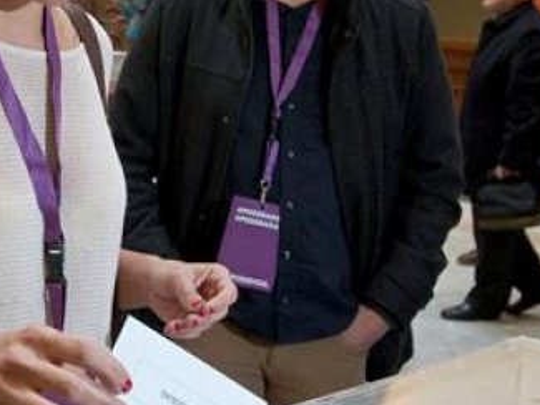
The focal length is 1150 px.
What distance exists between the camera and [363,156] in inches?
81.3

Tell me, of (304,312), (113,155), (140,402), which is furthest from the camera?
(304,312)

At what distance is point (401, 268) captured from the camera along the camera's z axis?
211 cm

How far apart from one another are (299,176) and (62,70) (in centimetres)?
89

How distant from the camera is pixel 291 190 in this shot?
2045 mm

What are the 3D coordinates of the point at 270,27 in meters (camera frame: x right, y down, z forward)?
(0.00, -0.32, 2.09)

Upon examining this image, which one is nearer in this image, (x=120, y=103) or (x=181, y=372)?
(x=181, y=372)

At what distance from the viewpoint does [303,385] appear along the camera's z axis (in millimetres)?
2075

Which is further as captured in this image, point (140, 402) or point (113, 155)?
point (113, 155)

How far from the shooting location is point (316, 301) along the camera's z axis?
207 centimetres

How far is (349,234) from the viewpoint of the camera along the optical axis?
2094mm

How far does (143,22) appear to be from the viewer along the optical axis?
2194mm

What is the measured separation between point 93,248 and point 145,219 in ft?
2.83

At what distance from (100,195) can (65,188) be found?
0.15ft

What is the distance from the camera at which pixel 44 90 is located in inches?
46.3

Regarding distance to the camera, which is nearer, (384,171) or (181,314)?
(181,314)

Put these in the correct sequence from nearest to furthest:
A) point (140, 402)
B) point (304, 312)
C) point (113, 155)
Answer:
point (140, 402) < point (113, 155) < point (304, 312)

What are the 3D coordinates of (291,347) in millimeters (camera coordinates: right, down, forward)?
(37, 262, 2067)

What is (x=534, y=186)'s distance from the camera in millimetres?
5051

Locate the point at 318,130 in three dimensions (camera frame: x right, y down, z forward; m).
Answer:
(0.08, -0.13, 2.07)

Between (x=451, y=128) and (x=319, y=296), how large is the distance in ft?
1.33

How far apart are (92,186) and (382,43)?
39.5 inches

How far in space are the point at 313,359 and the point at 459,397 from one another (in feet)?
2.29
